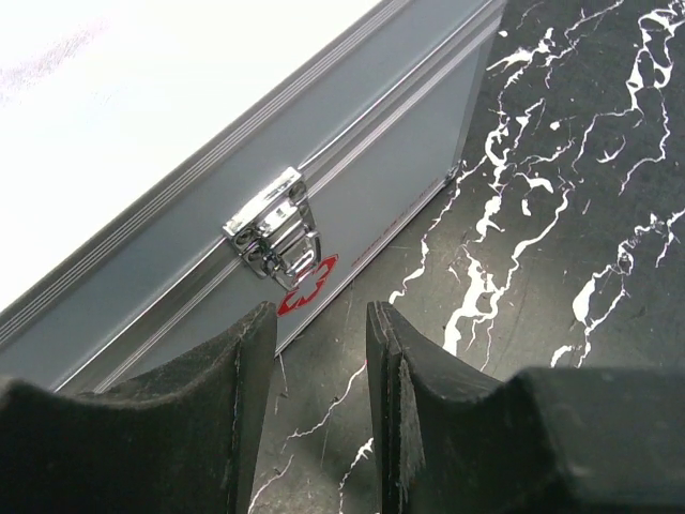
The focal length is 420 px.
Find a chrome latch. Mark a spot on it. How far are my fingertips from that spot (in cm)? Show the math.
Where the fingertips would meet: at (320, 308), depth ≈ 14.9 cm
Chrome latch: at (272, 232), depth ≈ 12.5 cm
Ahead = object depth − fingertip depth = 12.5 − 14.9 = -2.4 cm
Right of the fingertips ≈ -1.3 cm
Down from the fingertips ≈ -2.5 cm
Distance = √(ahead² + right² + down²) = √((-2.4)² + (-1.3)² + (-2.5)²) = 3.7 cm
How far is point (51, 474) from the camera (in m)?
0.036
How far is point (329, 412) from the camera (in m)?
0.221
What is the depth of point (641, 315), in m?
0.227
